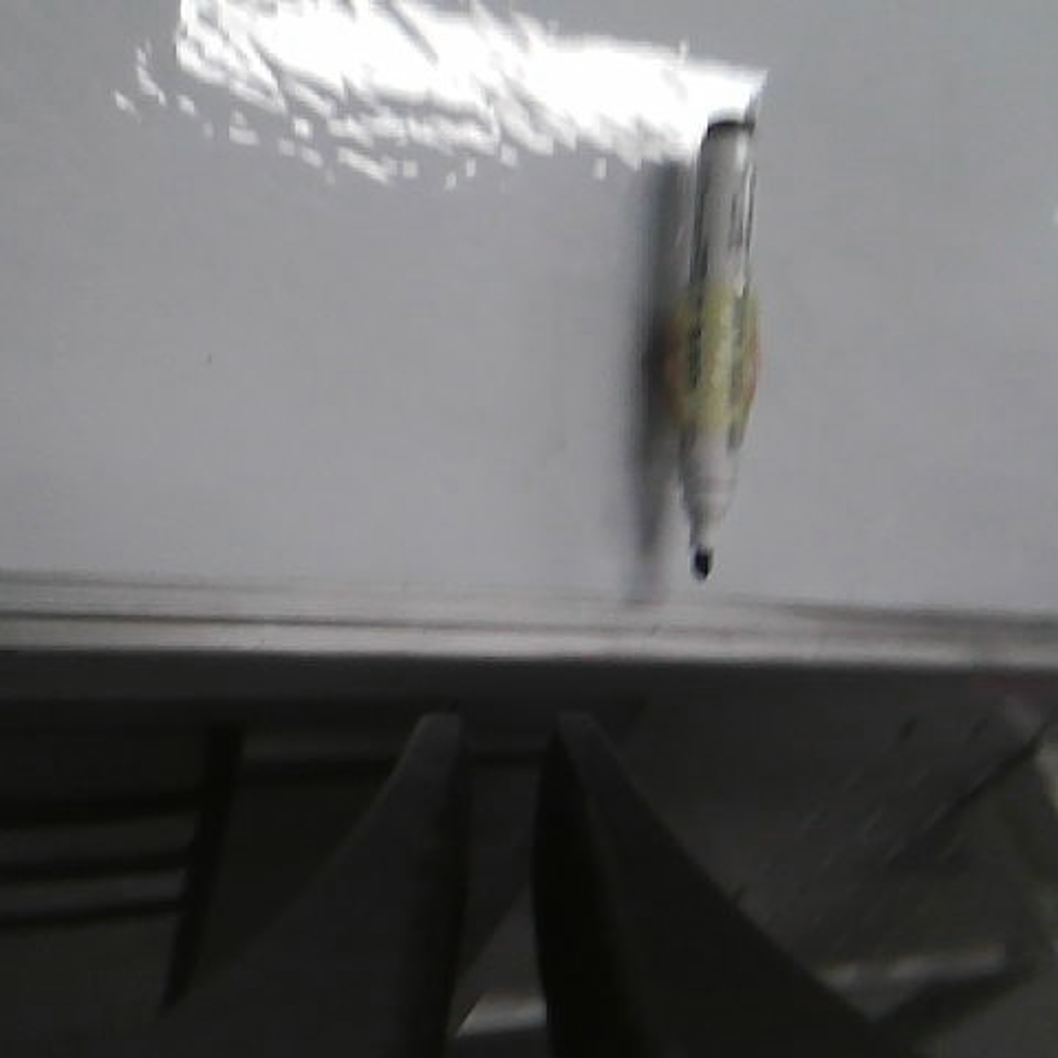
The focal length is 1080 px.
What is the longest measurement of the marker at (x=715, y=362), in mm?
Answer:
I make the marker at (x=715, y=362) about 124 mm.
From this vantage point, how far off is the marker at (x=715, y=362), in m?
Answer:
Maybe 0.291 m.
